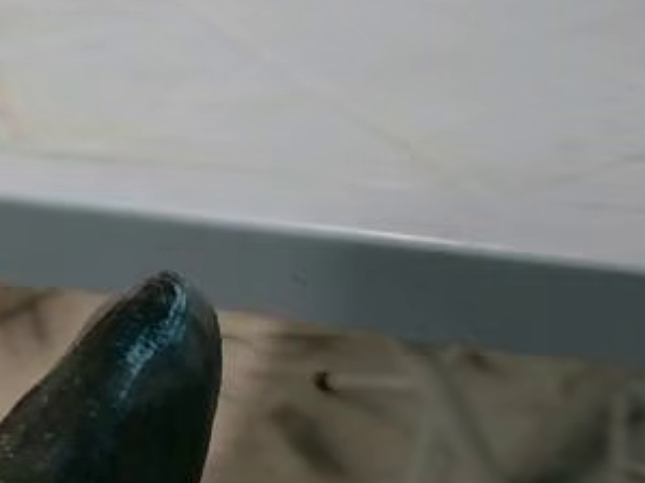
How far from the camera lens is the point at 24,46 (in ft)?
1.295

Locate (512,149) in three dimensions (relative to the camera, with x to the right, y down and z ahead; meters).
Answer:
(0.063, -0.031, 0.292)

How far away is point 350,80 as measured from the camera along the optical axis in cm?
34.8

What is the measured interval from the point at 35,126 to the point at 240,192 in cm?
9.4

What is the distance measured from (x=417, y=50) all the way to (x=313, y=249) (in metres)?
0.144

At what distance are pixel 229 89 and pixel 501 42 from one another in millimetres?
116

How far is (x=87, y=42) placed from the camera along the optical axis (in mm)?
394

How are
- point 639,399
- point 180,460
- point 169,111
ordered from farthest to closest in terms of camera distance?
1. point 639,399
2. point 169,111
3. point 180,460

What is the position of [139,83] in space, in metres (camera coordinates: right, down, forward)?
(-0.071, -0.061, 0.357)

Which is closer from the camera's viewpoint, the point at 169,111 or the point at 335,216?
the point at 335,216

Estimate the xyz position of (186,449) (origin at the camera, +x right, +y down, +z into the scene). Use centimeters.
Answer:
(-1.3, 2.0, 8.6)

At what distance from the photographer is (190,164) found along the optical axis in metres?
0.298

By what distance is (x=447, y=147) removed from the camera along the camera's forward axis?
0.297 meters

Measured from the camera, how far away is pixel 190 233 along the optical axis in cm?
26.9

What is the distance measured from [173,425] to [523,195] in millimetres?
202

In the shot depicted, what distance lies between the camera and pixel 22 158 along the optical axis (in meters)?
0.308

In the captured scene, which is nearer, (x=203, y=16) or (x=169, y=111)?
(x=169, y=111)

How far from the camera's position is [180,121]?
32.6 centimetres

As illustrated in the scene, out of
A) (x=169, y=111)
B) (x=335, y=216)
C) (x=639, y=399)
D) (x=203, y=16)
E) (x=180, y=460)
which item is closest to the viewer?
(x=180, y=460)

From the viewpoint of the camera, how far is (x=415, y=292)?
24.9 cm

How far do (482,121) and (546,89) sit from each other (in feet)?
0.120

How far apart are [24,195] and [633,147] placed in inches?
7.76

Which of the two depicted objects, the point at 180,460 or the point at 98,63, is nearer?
the point at 180,460
